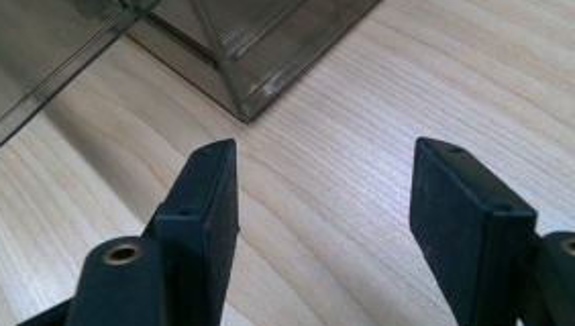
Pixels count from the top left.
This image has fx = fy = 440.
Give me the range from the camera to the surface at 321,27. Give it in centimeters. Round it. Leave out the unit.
18
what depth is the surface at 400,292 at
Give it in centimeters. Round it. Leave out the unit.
14
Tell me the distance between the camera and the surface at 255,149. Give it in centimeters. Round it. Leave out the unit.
18
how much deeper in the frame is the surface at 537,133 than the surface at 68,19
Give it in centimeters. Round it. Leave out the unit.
5
